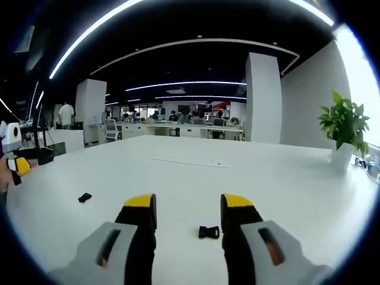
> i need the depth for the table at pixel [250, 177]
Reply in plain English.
About 0.34 m.
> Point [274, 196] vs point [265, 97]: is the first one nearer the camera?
Yes
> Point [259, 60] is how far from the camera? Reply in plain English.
I'd say 2.12 m.
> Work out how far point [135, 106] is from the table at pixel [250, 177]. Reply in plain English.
~5.49 m
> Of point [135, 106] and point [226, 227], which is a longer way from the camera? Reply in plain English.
That would be point [135, 106].
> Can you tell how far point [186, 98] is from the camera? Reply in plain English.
4.68 m from the camera.
